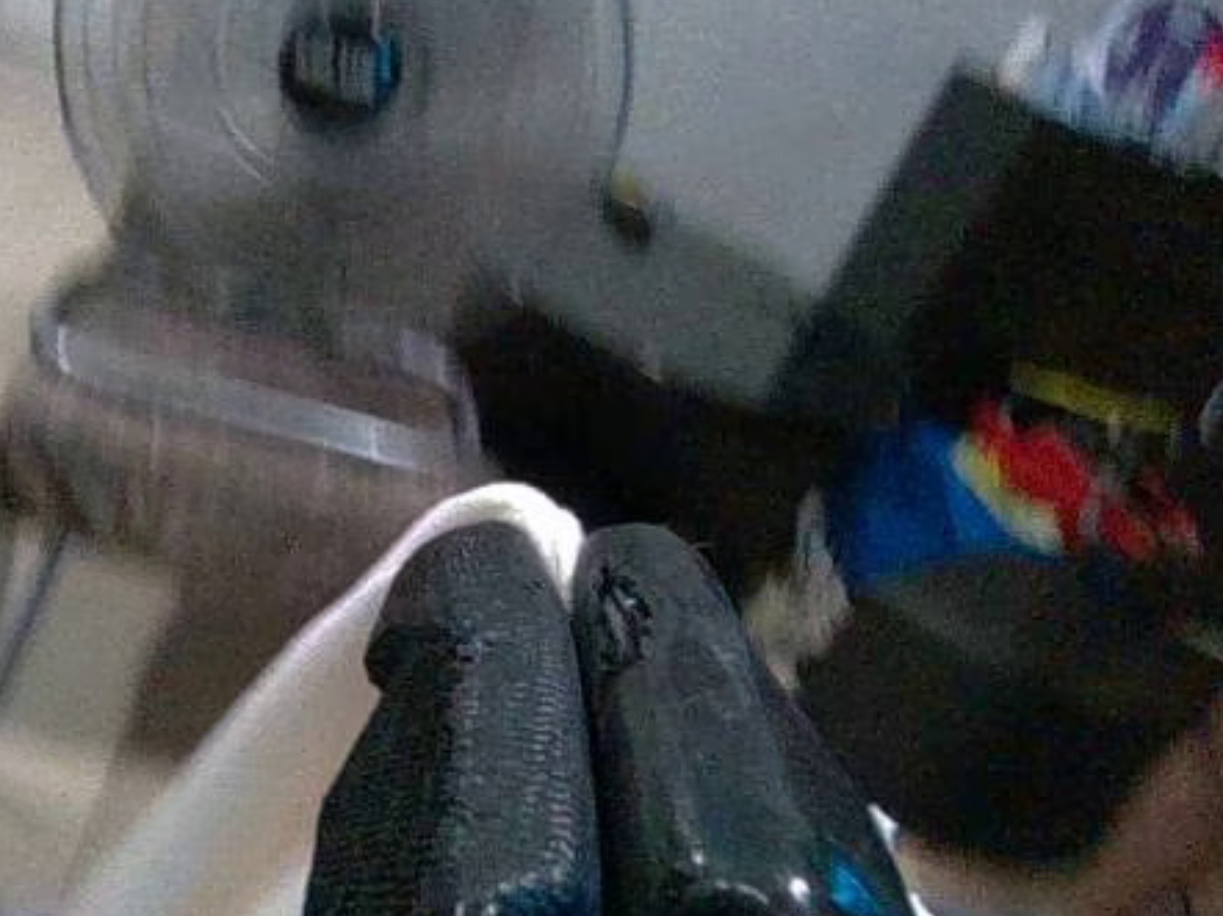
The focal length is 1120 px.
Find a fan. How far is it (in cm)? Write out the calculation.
Pixel: (341, 37)
Opposite edges: (59, 80), (629, 80)
Size in the image = 629 - 59 = 570 px
True size ~ 48.3 cm
Distance from the camera = focal length * true size / size in the image = 1120 * 48.3 / 570 = 94.9 cm
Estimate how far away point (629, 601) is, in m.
0.079
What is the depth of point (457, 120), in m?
0.932
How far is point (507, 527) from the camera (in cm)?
9.1
